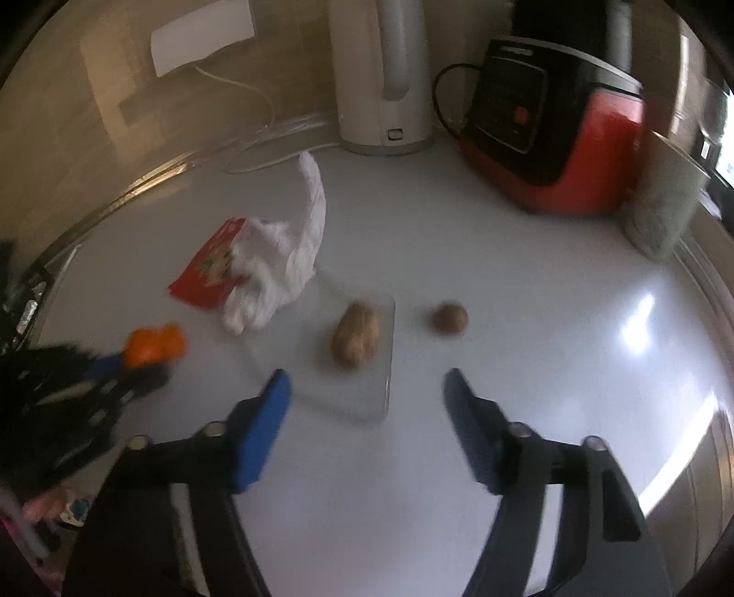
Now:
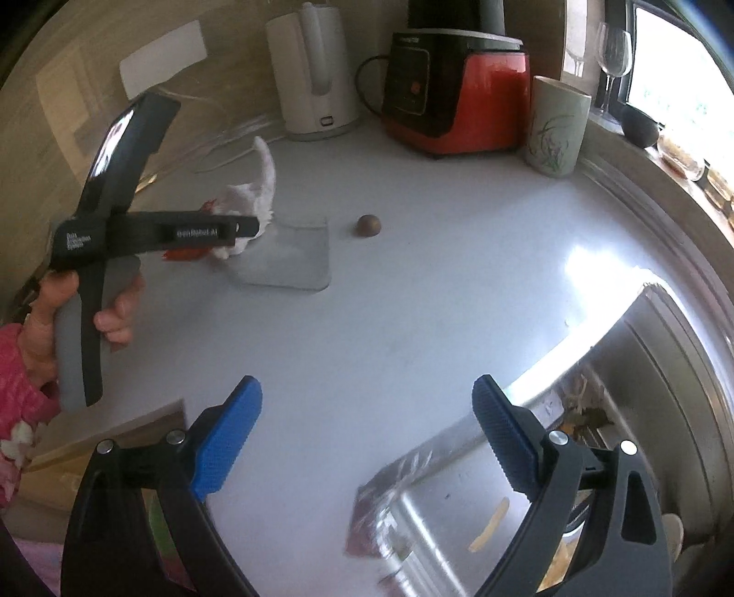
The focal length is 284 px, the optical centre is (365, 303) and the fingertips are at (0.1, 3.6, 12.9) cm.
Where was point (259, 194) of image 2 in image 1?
[298, 243]
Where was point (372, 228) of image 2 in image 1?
[456, 324]
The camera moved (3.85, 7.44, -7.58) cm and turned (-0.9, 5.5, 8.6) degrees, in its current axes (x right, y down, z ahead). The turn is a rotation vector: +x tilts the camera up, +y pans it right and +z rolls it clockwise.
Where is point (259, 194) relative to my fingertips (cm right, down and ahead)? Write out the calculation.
In image 1: (298, 243)
Lens distortion: too large to triangulate
Estimated depth ≈ 25.3 cm
Right of the camera ≈ -10.5 cm
Down from the camera ≈ -10.8 cm
Offset = (right, down, depth) - fingertips = (-10.5, -10.8, 25.3) - (0.1, 3.6, 12.9) = (-10.6, -14.4, 12.4) cm
Between the fingers? no
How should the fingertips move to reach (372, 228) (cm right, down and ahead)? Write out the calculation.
In image 1: (456, 324)
Lens distortion: small
Without the rotation = (456, 324) rotated by (0.9, -5.5, -8.6) degrees = (429, 308)
Disparity in y = 308 - 228 = 80 px
Pixels from centre = 308 - 303 = 5 px
Depth = (focal length * move down - pixels from centre * move ahead) / disparity = (284 * 7.44 - 5 * (-7.58)) / 80 = (2112.96 - (-37.9)) / 80 = 2150.86 / 80 = 26.9 cm
Right of the camera = (x - centre x) * depth / focal length = (372 - 365) * 26.9 / 284 = 0.7 cm
Down from the camera = (y - centre y) * depth / focal length = (228 - 303) * 26.9 / 284 = -7.1 cm
Offset = (right, down, depth) - fingertips = (0.7, -7.1, 26.9) - (0.1, 3.6, 12.9) = (0.6, -10.7, 14.0) cm
Between the fingers? no
